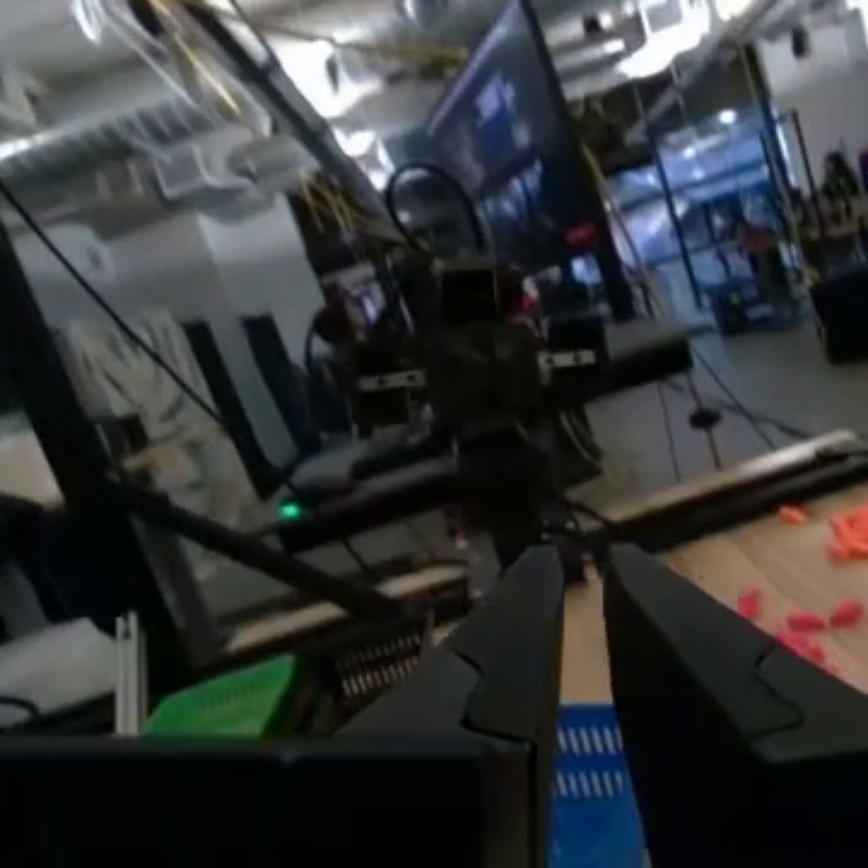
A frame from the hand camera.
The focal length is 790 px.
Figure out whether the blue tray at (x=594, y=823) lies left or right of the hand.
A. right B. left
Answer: A
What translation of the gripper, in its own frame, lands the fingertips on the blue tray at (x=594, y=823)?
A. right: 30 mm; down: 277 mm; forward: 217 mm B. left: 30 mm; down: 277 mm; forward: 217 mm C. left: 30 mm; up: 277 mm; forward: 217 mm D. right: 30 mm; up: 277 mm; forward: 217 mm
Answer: A
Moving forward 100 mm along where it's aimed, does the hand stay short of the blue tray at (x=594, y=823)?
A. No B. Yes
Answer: B
